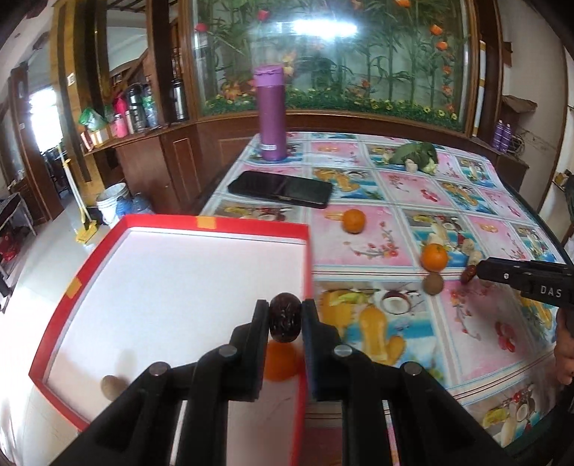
point (168,207) z-depth (cm): 149.6
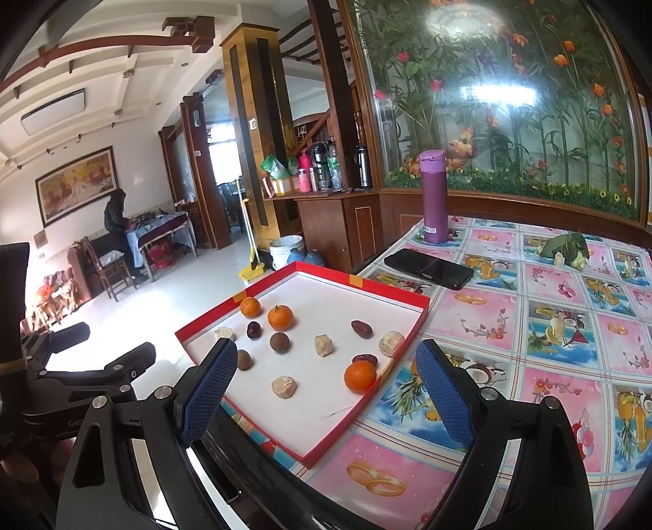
point (175,310) z-depth (cm): 212.3
